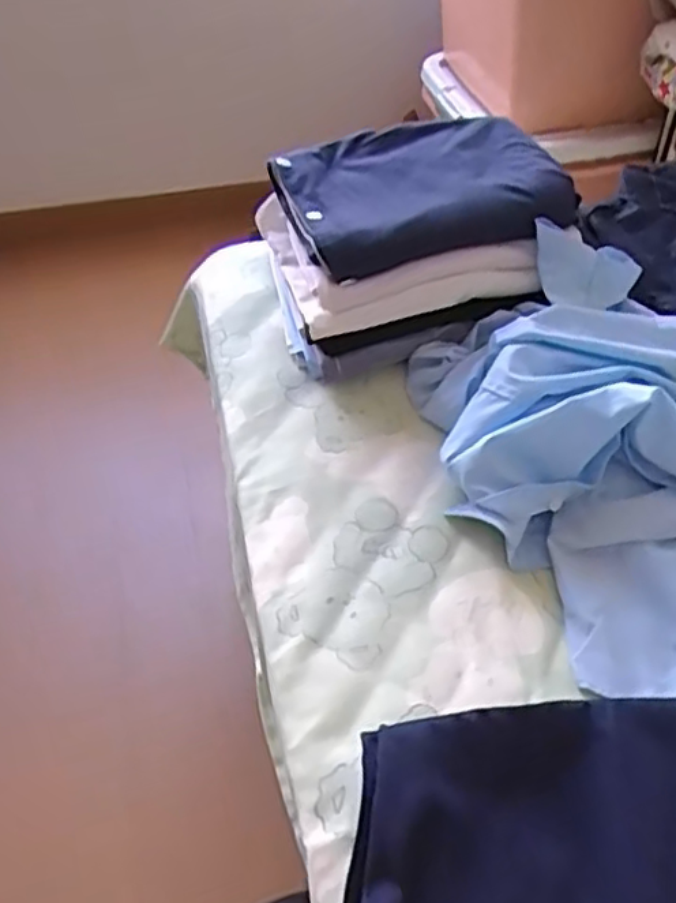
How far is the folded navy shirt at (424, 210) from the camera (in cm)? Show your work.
Opposite edges: (289, 221), (554, 160)
Actual size ≈ 28.2 cm
Size in the image = √((554 − 289)² + (221 − 160)²) = 272 px
Focal length ≈ 810 px
Depth = focal length × actual size ÷ size in the image = 810 × 28.2 ÷ 272 = 84.0 cm
